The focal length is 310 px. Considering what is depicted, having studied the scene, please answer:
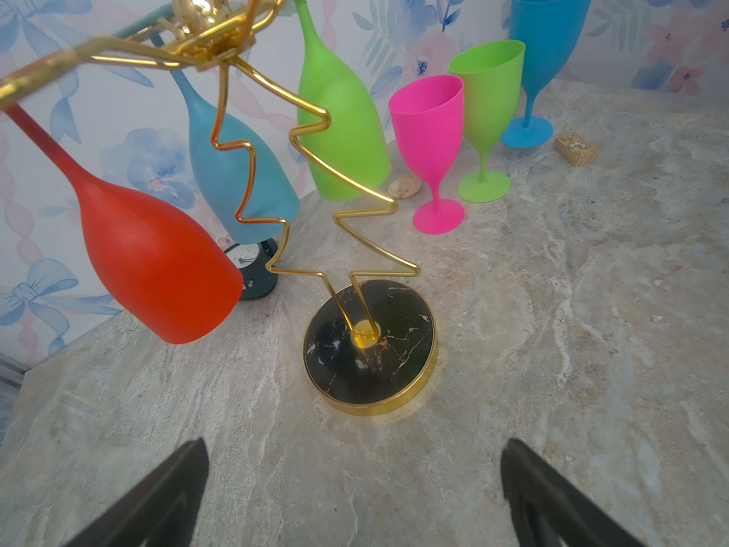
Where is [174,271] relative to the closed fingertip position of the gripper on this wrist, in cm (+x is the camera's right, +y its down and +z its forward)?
(-12.8, -5.4, 11.6)

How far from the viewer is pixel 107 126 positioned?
0.45 meters

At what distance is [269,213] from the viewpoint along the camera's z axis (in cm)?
29.0

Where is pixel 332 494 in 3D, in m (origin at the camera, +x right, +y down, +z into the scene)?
(-0.029, 0.186, 0.270)

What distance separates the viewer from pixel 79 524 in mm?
312

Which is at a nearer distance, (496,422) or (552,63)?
(496,422)

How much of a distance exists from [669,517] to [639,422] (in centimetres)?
5.8

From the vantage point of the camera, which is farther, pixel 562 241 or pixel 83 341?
pixel 83 341

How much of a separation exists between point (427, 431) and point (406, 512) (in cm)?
6.2

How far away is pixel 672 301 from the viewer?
0.988ft

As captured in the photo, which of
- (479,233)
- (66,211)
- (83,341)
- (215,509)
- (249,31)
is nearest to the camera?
(249,31)

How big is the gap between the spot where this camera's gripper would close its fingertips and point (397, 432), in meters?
0.22

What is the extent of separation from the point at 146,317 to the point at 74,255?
0.44 meters

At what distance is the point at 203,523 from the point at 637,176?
622 millimetres

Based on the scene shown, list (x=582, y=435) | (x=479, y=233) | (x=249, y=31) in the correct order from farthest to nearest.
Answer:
1. (x=479, y=233)
2. (x=582, y=435)
3. (x=249, y=31)

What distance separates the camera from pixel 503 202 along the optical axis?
45.0 centimetres

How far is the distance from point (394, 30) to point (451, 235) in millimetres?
415

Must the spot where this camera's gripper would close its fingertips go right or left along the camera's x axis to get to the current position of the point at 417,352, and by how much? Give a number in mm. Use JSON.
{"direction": "right", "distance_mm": 57}

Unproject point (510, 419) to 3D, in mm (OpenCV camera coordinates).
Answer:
(128, 120, 272)

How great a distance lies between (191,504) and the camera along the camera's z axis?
0.08 meters

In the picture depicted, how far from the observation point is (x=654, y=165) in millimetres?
417

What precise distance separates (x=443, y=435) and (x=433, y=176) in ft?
0.92

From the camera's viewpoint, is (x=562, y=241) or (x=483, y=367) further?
(x=562, y=241)

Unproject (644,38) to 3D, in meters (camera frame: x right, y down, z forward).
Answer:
(0.485, -0.381, 0.562)

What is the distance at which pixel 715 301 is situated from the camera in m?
0.29

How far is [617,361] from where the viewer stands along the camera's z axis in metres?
0.28

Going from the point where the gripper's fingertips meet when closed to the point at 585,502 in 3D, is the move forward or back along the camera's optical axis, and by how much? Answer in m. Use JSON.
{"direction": "back", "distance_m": 0.024}
